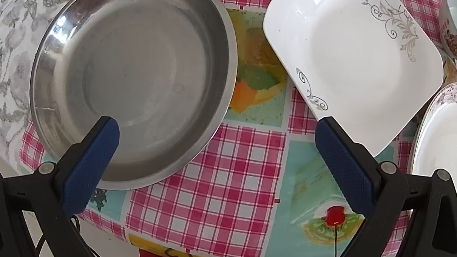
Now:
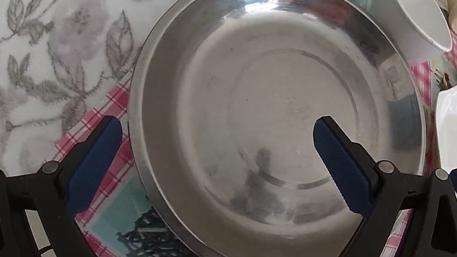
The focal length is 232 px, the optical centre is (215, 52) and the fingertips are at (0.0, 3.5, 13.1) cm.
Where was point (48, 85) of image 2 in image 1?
[16, 112]
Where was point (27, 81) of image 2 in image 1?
[8, 116]
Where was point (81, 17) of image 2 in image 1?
[19, 68]
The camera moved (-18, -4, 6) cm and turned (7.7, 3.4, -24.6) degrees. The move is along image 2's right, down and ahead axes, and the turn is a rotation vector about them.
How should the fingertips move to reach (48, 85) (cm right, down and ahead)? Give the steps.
In image 1: (16, 112)
Lens distortion: too large to triangulate
Depth by eye ≈ 14.5 cm
Right of the camera ≈ -13.0 cm
Down from the camera ≈ 2.6 cm
From the fingertips = (right, down, depth) - fingertips = (-13.0, 2.6, 14.5) - (0.0, 3.5, 13.1) = (-13.0, -0.9, 1.4) cm
If I closed now, would that point be between the fingertips? no
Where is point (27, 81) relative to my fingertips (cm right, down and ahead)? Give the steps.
In image 1: (8, 116)
Lens distortion: too large to triangulate
Depth by eye ≈ 14.3 cm
Right of the camera ≈ -15.5 cm
Down from the camera ≈ 2.4 cm
From the fingertips = (right, down, depth) - fingertips = (-15.5, 2.4, 14.3) - (0.0, 3.5, 13.1) = (-15.5, -1.1, 1.2) cm
If I closed now, would that point be between the fingertips? no
